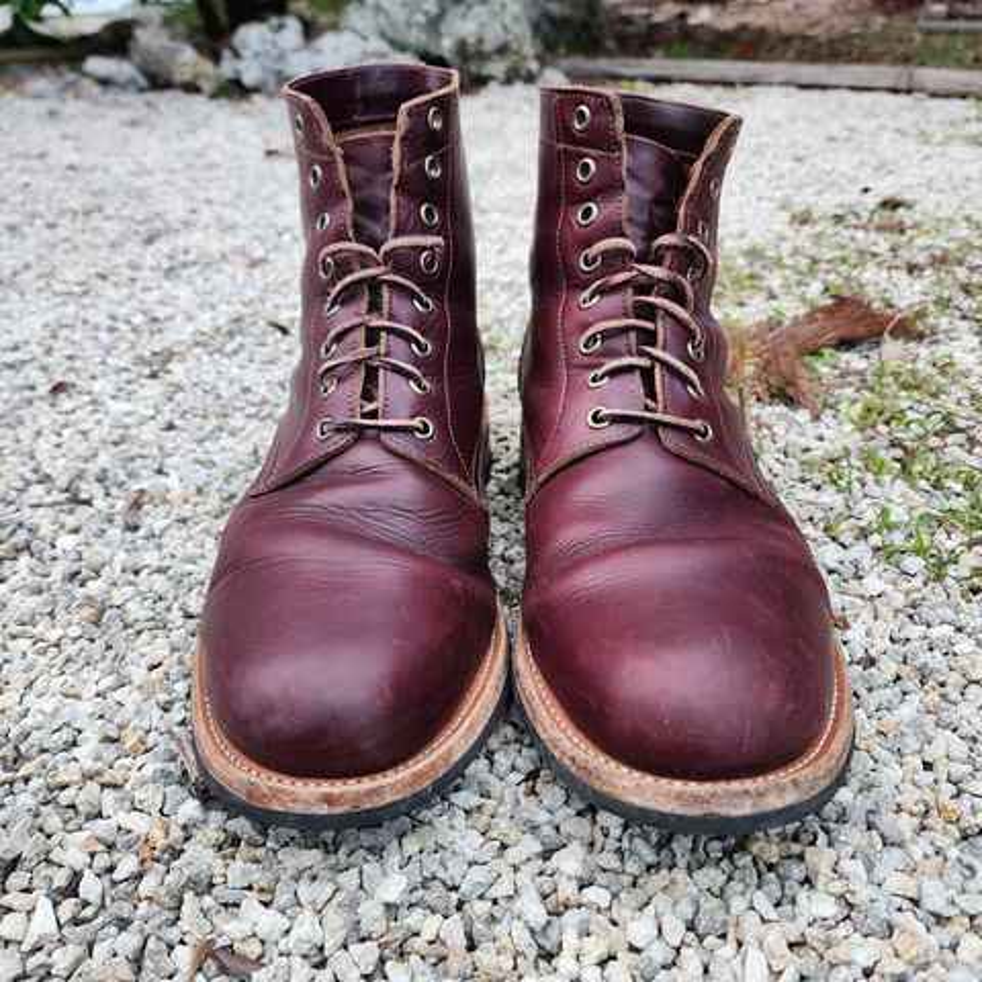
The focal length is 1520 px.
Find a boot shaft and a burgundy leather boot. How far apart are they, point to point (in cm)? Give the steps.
Boot shaft: at (385, 277), depth ≈ 57.2 cm
Burgundy leather boot: at (365, 489), depth ≈ 54.0 cm
Difference in the image plane ≈ 8.0 cm
Depth difference = 57.2 - 54.0 = 3.2 cm
Total distance = sqrt(difference in the image plane^2 + depth difference^2) = sqrt(8.0^2 + 3.2^2) = 8.6 cm
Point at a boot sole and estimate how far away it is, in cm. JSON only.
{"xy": [674, 792], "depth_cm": 46.9}
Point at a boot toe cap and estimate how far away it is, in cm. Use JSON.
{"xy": [690, 663], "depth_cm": 47.6}
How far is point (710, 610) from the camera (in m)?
0.488
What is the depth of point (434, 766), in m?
0.491
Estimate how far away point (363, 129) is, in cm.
57.9
